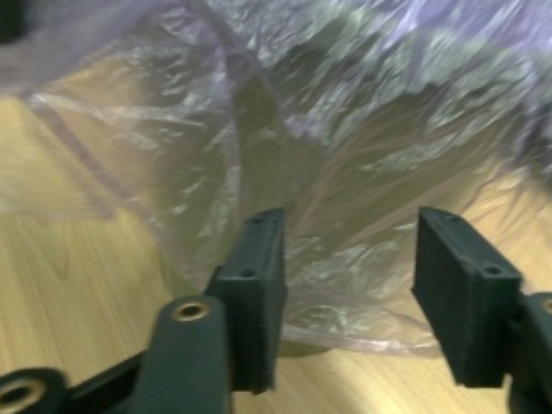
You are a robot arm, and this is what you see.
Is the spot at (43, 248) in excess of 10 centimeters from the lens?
yes
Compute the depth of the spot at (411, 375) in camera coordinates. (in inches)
Its depth is about 9.8 inches.
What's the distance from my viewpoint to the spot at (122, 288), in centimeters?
The depth is 25.8 centimeters.
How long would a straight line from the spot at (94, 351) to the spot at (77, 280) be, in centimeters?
I get 5.0 centimeters.
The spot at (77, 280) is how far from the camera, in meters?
Roughly 0.257 meters.
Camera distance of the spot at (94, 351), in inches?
8.9 inches from the camera.
